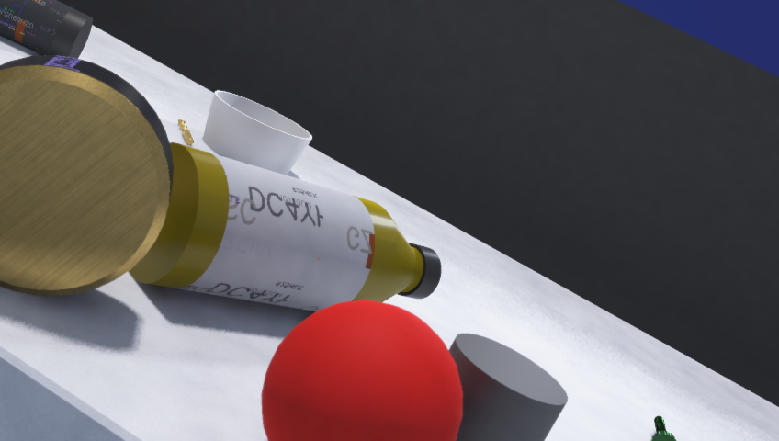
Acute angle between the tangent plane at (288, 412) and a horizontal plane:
87 degrees
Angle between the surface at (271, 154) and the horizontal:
80 degrees
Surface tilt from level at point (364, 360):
50 degrees
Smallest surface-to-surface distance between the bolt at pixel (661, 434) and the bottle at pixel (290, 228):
152 mm
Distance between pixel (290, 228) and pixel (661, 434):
254 mm
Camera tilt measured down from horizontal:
12 degrees
